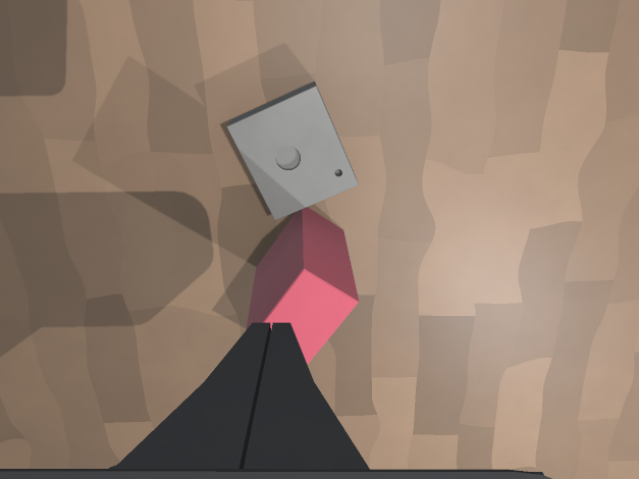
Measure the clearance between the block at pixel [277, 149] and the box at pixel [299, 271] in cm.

0.4

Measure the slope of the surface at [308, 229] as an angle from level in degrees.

90

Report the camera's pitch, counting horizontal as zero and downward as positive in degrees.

66

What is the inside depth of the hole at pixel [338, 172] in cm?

0.8

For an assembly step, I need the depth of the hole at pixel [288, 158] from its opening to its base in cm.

0.4

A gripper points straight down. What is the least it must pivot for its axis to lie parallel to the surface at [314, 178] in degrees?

90

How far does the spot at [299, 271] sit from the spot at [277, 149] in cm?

10.4

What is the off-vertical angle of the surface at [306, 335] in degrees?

90

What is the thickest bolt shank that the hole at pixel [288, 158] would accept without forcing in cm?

1.9

